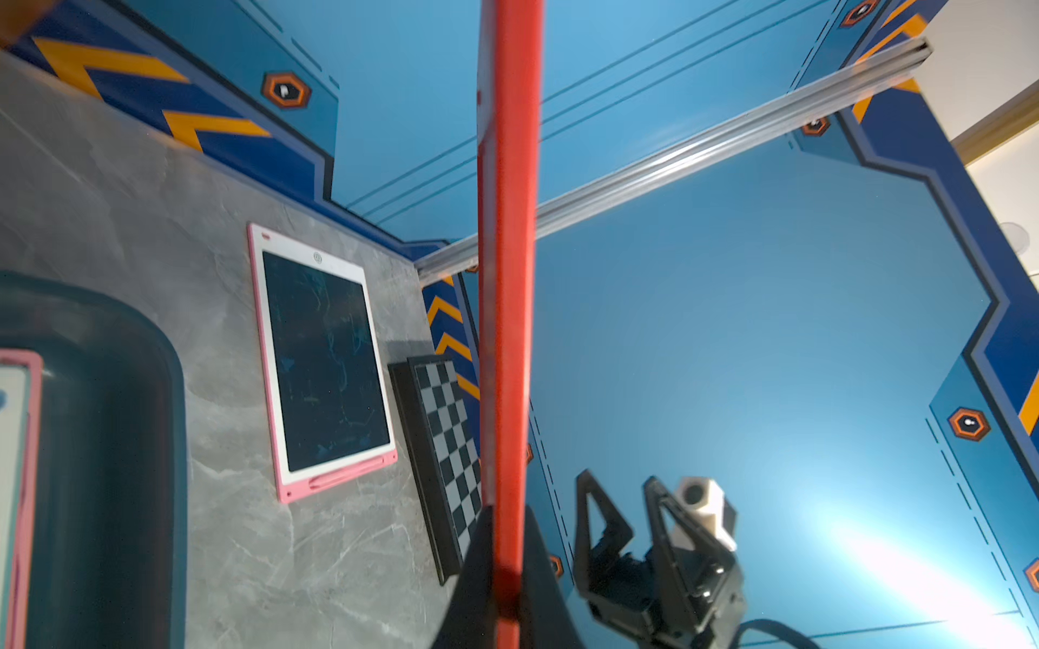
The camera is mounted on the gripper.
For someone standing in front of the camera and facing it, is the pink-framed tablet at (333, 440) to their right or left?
right
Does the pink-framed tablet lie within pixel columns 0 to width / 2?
yes
